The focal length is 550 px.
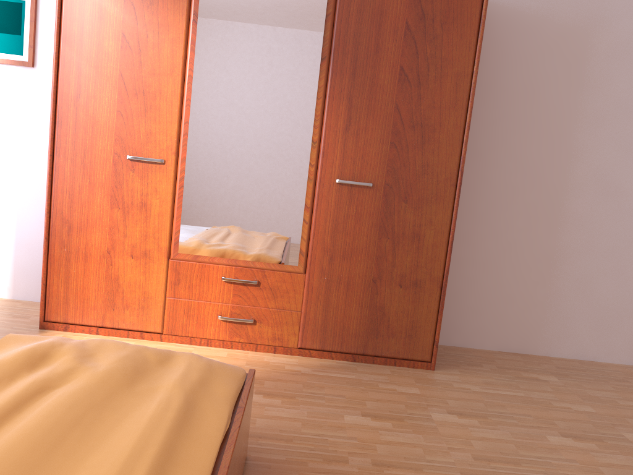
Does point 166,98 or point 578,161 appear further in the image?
point 578,161

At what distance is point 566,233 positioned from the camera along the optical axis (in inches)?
126

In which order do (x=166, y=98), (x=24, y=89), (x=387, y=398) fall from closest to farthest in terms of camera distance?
(x=387, y=398), (x=166, y=98), (x=24, y=89)

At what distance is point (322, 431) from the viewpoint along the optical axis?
202 centimetres

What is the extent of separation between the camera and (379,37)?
8.55ft

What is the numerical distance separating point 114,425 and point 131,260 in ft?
5.17

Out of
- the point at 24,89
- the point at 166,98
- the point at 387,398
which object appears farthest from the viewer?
the point at 24,89

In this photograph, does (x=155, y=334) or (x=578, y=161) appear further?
(x=578, y=161)

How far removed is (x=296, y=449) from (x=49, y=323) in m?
1.58

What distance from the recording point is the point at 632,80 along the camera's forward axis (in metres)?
3.10

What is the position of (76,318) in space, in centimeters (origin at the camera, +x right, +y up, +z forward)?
(-120, -41, 276)

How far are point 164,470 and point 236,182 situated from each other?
1.75 m

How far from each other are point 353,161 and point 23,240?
1.98 meters

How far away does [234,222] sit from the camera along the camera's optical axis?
2.70m

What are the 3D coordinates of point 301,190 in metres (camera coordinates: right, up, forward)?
(-0.07, 0.23, 2.68)

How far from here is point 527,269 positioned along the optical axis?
10.6 ft

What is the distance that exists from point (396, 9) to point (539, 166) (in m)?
1.26

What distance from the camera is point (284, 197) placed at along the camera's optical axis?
2689 mm

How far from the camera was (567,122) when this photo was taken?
3.12 m

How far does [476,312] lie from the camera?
128 inches

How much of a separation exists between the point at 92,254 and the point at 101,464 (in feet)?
5.94

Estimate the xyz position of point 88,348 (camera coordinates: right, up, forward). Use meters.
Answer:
(-0.68, -0.33, 1.64)
